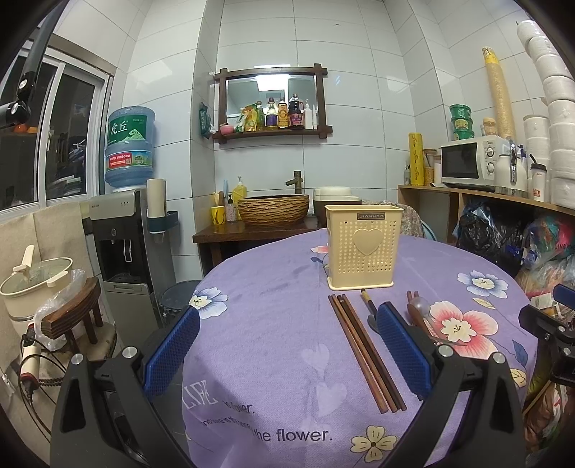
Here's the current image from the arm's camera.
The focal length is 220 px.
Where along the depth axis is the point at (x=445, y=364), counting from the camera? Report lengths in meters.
0.054 meters
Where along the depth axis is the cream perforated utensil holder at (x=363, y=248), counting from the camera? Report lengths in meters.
0.381 meters
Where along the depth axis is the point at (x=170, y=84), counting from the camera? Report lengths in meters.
0.833 meters
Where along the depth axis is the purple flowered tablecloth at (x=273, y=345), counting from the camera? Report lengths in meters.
0.266 meters
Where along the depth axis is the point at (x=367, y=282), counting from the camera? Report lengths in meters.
0.402 meters
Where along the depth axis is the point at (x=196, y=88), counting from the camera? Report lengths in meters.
0.903 meters
